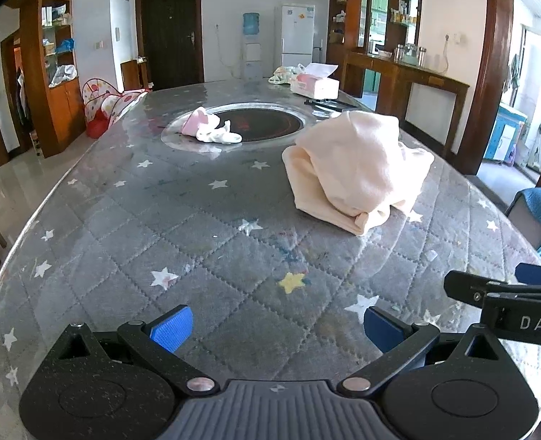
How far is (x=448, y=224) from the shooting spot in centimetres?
26.3

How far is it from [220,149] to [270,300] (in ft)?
0.93

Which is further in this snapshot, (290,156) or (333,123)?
(290,156)

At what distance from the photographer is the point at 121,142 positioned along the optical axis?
1.541 feet

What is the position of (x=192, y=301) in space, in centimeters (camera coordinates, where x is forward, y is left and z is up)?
(18.9, 6.0, -6.1)

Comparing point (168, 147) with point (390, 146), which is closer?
point (390, 146)

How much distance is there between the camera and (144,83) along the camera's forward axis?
3317 mm

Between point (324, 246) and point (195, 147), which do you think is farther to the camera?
point (195, 147)

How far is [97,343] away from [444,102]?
2.58 m

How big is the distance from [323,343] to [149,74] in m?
4.68

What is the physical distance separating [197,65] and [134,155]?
421.4cm

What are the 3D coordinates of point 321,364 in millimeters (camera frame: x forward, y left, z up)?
(150, -32, -92)

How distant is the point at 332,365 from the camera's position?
14.9cm

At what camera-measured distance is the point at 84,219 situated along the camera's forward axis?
272mm

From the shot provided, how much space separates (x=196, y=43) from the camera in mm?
3481

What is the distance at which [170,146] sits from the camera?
1.390 feet

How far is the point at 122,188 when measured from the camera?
32.2cm

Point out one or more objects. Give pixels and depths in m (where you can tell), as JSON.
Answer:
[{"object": "spotted play tent", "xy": [108, 102], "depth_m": 2.556}, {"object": "table", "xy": [133, 221], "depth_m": 0.266}, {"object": "water cooler", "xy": [251, 45]}, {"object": "round dark plate", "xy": [263, 120], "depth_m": 0.527}, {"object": "cream garment", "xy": [356, 170], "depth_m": 0.206}, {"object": "dark door", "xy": [171, 37], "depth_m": 3.341}]
